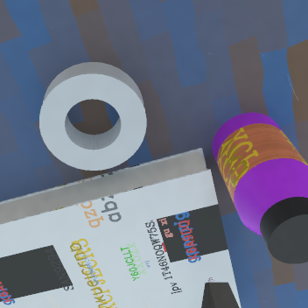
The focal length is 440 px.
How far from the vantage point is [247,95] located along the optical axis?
269mm

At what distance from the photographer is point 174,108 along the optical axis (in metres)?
0.268

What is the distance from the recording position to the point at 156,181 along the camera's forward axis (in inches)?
10.52

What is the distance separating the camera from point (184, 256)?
0.295 meters

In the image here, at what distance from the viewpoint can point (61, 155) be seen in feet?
0.834
